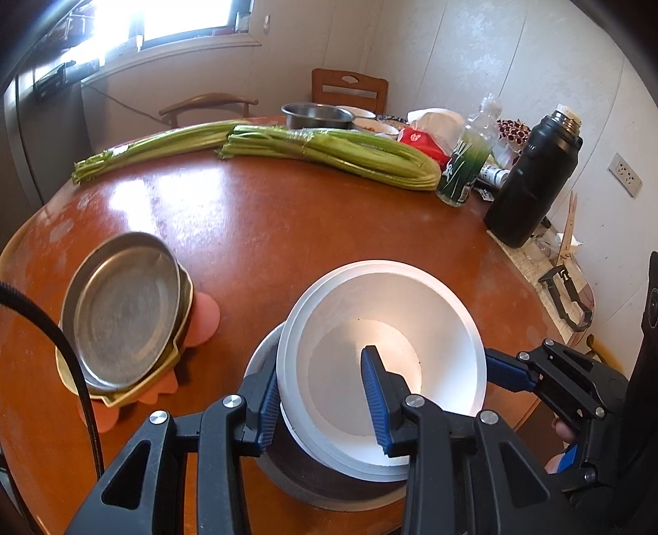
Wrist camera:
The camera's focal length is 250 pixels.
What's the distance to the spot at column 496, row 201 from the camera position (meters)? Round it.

About 0.37 meters from the camera.

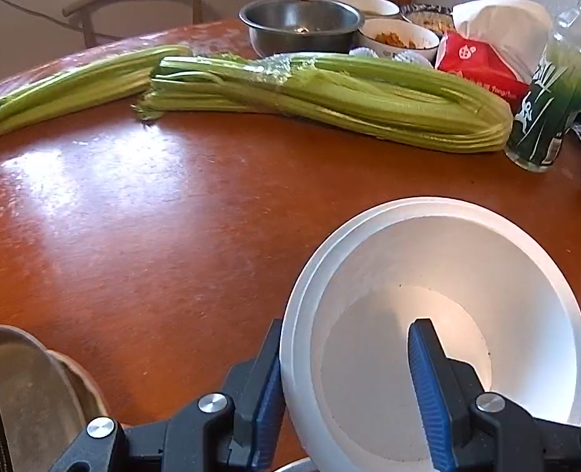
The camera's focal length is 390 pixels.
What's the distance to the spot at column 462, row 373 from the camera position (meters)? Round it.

About 0.09 meters from the camera.

